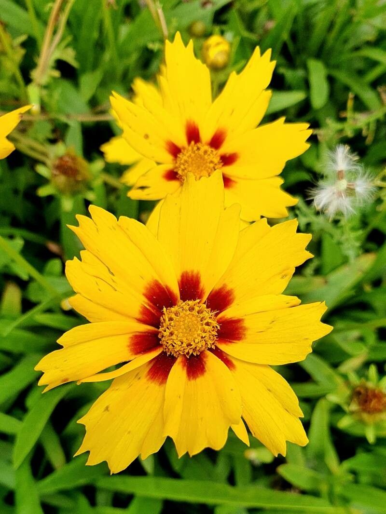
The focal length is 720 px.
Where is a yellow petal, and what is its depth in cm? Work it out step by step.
Position in the image: (198, 234)
Opposite edges: (197, 297), (201, 179)
Apparent span = √((201 − 197)² + (297 − 179)²) = 118 px
Physical span ≈ 2.1 cm
Distance = focal length × physical span / apparent span = 720 × 2.1 / 118 = 12.8 cm
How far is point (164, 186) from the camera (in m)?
0.142
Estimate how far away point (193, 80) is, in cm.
14.2
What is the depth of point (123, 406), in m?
0.124
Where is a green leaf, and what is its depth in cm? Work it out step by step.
Position in the image: (36, 422)
Opposite edges: (13, 465), (62, 386)
Apparent span = √((62 − 13)² + (465 − 386)²) = 93 px
Physical span ≈ 1.9 cm
Distance = focal length × physical span / apparent span = 720 × 1.9 / 93 = 14.7 cm
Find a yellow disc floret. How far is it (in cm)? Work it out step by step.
Position in the image: (187, 328)
Opposite edges: (160, 339), (215, 317)
Apparent span = √((215 − 160)² + (339 − 317)²) = 59 px
Physical span ≈ 1.1 cm
Distance = focal length × physical span / apparent span = 720 × 1.1 / 59 = 13.4 cm
